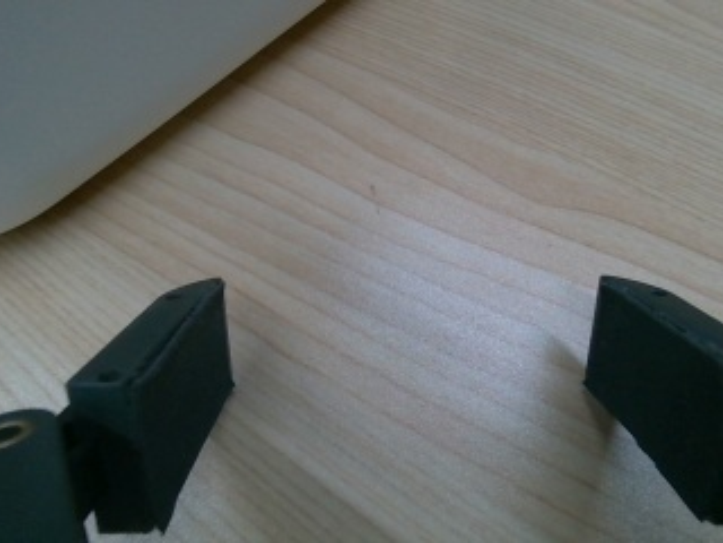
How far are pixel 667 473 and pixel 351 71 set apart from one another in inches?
5.17

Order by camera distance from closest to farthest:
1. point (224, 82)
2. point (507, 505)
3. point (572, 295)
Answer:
point (507, 505), point (572, 295), point (224, 82)

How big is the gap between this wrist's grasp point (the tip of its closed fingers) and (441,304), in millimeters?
8

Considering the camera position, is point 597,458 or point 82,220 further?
point 82,220

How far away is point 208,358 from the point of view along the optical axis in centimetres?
8.1

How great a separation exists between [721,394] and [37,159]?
134mm

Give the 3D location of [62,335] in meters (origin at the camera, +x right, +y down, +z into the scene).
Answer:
(-0.067, 0.014, 0.111)

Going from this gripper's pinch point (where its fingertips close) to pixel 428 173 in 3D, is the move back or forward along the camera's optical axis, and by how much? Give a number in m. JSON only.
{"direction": "forward", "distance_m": 0.020}

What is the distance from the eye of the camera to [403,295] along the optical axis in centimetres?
11.5

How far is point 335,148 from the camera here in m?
0.137

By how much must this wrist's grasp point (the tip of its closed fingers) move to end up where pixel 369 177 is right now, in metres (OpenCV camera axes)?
(-0.009, -0.032, 0.020)

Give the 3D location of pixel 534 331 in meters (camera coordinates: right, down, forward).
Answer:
(0.039, 0.014, 0.110)

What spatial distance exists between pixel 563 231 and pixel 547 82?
0.055 metres

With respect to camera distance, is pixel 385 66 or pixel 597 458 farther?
pixel 385 66

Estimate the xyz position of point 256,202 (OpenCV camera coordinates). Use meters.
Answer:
(-0.027, -0.018, 0.128)

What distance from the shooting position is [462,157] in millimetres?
135

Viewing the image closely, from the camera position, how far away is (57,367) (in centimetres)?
10.7

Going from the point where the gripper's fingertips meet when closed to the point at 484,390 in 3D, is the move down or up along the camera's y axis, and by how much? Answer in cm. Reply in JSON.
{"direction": "down", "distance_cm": 1.9}

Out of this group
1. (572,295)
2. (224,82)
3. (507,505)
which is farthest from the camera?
(224,82)

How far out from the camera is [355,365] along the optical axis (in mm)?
107

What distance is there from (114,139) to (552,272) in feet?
0.368

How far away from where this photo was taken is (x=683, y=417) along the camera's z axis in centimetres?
6.8

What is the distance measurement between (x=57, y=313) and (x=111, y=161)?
46 mm

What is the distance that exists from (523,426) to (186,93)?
0.117 metres

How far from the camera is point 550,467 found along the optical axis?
0.097 m

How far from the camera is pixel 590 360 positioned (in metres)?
0.101

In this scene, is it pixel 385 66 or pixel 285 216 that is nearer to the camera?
pixel 285 216
